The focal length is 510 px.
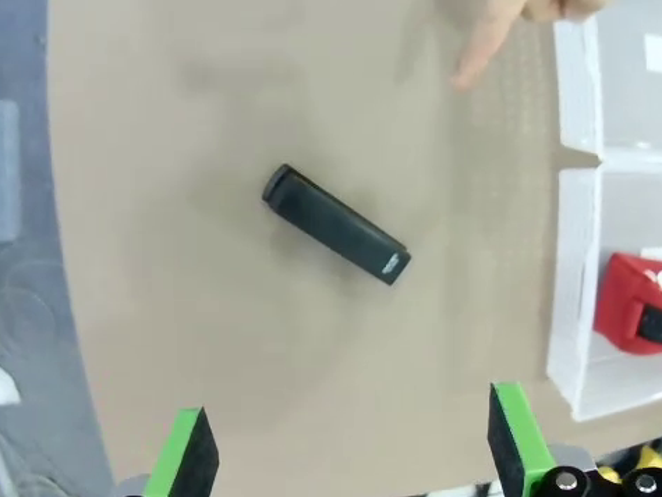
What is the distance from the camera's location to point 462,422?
451 mm

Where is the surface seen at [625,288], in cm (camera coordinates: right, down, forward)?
(25.0, 3.2, 38.0)

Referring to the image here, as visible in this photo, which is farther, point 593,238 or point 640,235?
point 640,235

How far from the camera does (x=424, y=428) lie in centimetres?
44.7

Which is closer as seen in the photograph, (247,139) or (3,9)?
(247,139)

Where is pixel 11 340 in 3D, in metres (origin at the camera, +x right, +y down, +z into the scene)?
(-0.970, 0.275, 1.313)

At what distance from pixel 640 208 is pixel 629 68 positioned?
0.132m

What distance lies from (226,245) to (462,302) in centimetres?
20.3

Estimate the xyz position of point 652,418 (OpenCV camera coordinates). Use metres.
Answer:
(0.380, 0.195, 0.487)

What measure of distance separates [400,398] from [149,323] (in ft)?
0.749

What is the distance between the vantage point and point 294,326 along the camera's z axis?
412 millimetres

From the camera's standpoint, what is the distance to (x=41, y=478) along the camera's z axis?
142.2 centimetres

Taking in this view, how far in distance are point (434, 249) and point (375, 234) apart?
74mm

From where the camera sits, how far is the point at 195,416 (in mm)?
125

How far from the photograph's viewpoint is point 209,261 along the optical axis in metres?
0.393

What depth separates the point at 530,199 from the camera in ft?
1.346

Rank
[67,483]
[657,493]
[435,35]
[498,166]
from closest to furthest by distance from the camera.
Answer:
[657,493], [435,35], [498,166], [67,483]

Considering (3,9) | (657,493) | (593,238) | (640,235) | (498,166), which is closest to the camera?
(657,493)

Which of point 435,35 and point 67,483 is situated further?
point 67,483

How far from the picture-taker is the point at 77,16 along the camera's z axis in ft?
1.114

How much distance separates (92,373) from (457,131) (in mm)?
374

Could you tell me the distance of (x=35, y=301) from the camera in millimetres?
1300

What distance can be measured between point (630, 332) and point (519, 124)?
195 mm
